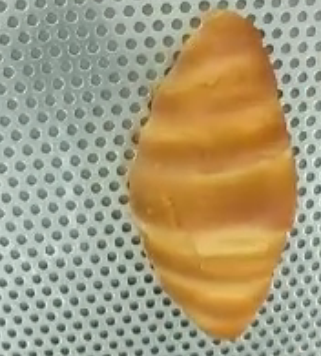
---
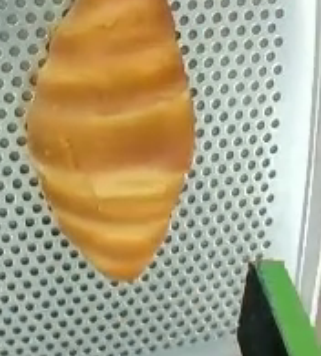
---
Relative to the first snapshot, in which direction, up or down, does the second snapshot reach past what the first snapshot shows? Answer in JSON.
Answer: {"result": "down"}
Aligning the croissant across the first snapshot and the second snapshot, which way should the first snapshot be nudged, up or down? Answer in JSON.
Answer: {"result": "up"}
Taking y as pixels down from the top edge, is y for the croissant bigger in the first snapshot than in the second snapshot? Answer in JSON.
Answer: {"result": "yes"}
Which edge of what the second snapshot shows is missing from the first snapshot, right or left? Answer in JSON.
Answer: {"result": "right"}
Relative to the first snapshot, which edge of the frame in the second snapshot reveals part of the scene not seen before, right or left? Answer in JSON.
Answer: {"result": "right"}
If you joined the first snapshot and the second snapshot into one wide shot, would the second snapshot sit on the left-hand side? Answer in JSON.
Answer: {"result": "no"}
